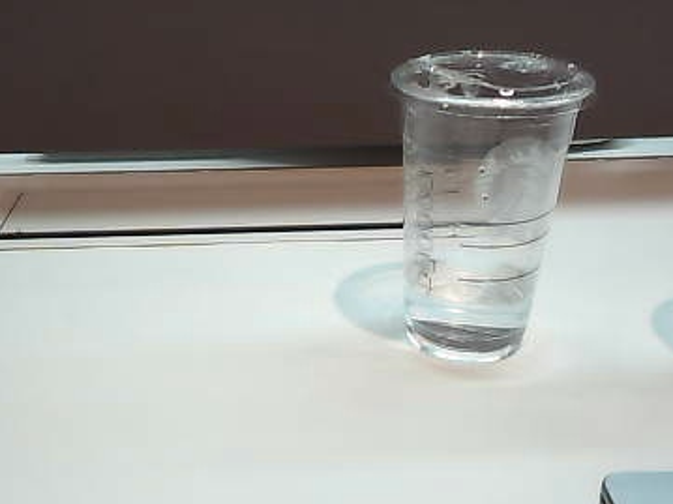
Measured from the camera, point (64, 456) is 37.8 centimeters away.
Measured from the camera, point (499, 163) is 40.7 centimeters away.
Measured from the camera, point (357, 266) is 56.7 centimeters away.
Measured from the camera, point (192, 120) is 70.5 centimeters away.
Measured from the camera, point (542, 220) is 43.7 centimeters away.
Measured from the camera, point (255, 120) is 71.0 centimeters away.
